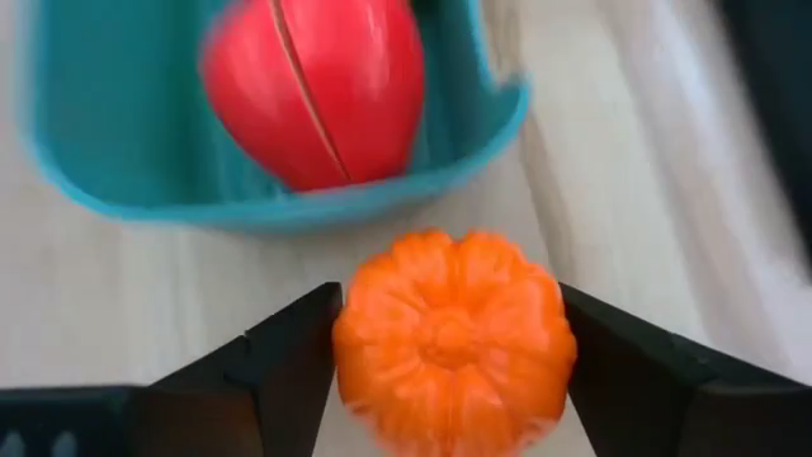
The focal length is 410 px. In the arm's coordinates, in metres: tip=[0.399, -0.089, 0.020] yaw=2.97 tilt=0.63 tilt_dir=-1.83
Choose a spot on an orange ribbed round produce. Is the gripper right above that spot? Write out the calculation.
Orange ribbed round produce: pixel (452, 337)
Going straight down, the gripper lands at: (447, 304)
Offset right in the image ≈ -0.004 m
Offset up in the image ≈ -0.009 m
Image right, in the arm's axes = (cos(yaw), sin(yaw)) = (cos(2.97), sin(2.97)) = (-0.985, 0.171)
Image up, in the arm's axes = (-sin(yaw), cos(yaw)) = (-0.171, -0.985)
Move = offset right · image right + offset up · image up = -0.004 · (-0.985, 0.171) + (-0.009) · (-0.171, -0.985) = (0.005, 0.008) m
Target = tip + move = (0.399, -0.089) + (0.005, 0.008) = (0.404, -0.081) m
Length of the move = √(0.005² + 0.008²) = 0.009 m
Lined up (within 0.02 m)? 0.009 < 0.02, so yes
